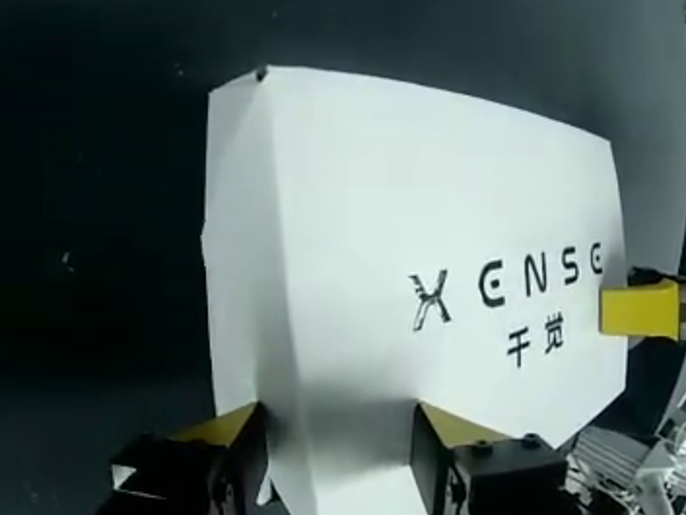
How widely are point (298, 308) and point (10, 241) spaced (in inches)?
3.96

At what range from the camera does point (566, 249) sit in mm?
157

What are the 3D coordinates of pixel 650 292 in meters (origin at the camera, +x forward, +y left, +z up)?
(0.147, -0.139, -0.015)

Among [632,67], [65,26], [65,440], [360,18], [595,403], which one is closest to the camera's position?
[65,26]

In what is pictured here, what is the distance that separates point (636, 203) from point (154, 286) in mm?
415

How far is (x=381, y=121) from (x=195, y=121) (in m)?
0.064

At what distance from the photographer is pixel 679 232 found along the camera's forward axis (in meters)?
0.460

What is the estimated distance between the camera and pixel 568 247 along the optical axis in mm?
159

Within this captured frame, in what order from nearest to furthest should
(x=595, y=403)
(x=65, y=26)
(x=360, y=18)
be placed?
(x=65, y=26) → (x=360, y=18) → (x=595, y=403)

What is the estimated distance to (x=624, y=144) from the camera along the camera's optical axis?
11.62 inches

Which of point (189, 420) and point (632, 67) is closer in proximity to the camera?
point (189, 420)

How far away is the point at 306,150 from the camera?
0.318 ft

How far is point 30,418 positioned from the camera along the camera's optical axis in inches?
4.46

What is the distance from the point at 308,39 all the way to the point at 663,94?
0.459m

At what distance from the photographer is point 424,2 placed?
0.163m

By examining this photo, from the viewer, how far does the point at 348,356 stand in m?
0.103

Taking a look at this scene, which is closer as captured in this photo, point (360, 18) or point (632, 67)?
point (360, 18)

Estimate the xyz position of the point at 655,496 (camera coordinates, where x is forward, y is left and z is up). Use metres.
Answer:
(1.088, -1.287, -0.971)

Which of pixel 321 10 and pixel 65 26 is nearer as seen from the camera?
pixel 65 26

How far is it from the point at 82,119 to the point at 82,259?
4.6 cm

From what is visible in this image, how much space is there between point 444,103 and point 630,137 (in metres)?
0.302

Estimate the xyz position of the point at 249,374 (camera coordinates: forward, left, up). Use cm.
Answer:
(11.6, 2.8, -3.5)

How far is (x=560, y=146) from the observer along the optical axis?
156 mm
